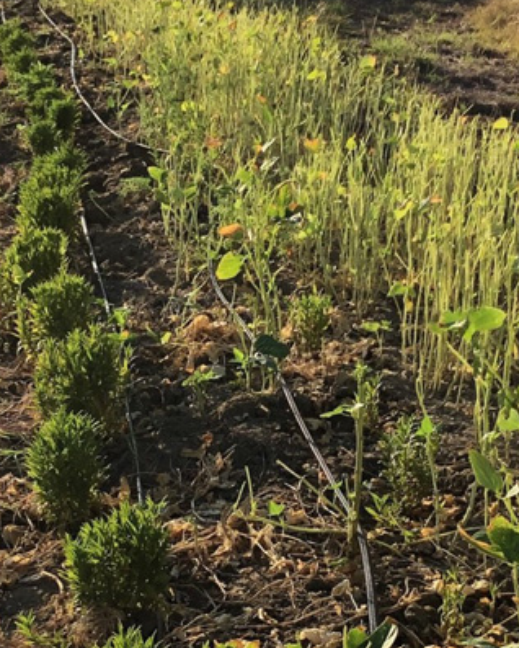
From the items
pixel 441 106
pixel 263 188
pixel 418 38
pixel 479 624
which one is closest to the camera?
pixel 479 624

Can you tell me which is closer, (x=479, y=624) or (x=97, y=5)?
(x=479, y=624)

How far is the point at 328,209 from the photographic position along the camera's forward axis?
3.93 metres

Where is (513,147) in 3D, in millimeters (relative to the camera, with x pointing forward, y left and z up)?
(3898, -999, 695)

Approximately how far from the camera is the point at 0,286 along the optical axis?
12.1 feet

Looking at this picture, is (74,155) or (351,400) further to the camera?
(74,155)

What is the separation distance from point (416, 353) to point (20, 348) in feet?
4.66

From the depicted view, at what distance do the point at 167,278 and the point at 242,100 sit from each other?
113 cm

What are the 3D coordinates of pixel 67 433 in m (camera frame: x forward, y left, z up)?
(2.56, 0.51, -0.29)

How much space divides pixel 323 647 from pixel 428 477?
63 cm

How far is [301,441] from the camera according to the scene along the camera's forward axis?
2.90m

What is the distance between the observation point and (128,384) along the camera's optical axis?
3.19m

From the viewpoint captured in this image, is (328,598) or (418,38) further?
(418,38)

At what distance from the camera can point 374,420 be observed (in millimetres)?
2903

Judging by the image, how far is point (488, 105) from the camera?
20.0 feet

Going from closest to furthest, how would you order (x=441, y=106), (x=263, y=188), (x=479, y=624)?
(x=479, y=624)
(x=263, y=188)
(x=441, y=106)

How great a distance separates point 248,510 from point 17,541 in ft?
2.12

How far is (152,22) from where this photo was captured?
597cm

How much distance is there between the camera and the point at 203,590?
2419 mm

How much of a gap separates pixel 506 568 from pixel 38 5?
7114 mm

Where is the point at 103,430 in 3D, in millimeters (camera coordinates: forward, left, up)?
(2931, 472, -321)

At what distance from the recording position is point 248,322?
11.6ft

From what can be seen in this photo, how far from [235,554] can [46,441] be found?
22.8 inches
